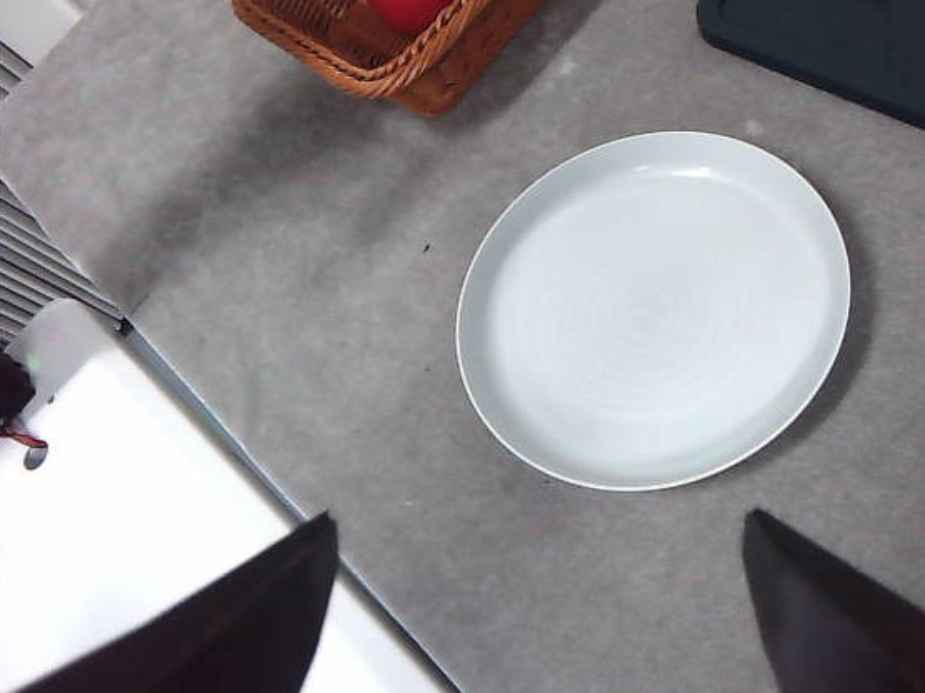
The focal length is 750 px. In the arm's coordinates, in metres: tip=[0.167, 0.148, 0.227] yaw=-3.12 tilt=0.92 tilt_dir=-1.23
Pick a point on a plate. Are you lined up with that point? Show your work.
Plate: at (652, 309)
Spot straight below the gripper: (740, 667)
Offset right in the picture ≈ -0.020 m
Offset up in the picture ≈ 0.159 m
Picture right, in the arm's axes = (cos(yaw), sin(yaw)) = (cos(-3.12), sin(-3.12)) = (-1.000, -0.022)
Picture up, in the arm's axes = (-sin(yaw), cos(yaw)) = (0.022, -1.000)
Move = offset right * picture right + offset up * picture up = -0.020 * (-1.000, -0.022) + 0.159 * (0.022, -1.000) = (0.023, -0.159) m
Goal = tip + move = (0.167, 0.148) + (0.023, -0.159) = (0.190, -0.011) m
Distance to move = sqrt(0.023^2 + (-0.159)^2) = 0.161 m
Lined up (within 0.02 m)? 0.161 >= 0.02, so no
